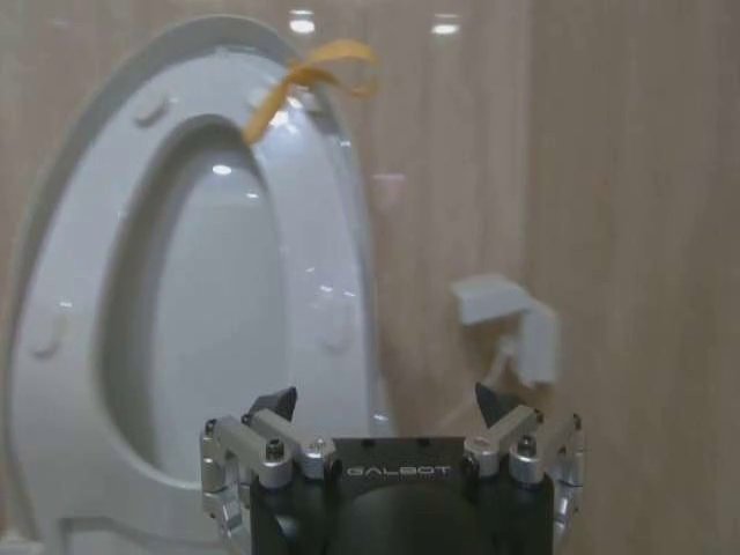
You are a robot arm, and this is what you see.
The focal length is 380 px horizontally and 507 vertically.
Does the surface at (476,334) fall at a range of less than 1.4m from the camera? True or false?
True.
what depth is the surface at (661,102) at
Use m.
About 0.401m.
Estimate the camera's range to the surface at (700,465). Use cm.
About 35.8cm.
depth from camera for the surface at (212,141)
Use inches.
About 17.9in.
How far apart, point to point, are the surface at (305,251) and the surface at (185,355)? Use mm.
About 183mm.
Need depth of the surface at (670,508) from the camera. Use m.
About 0.393m.
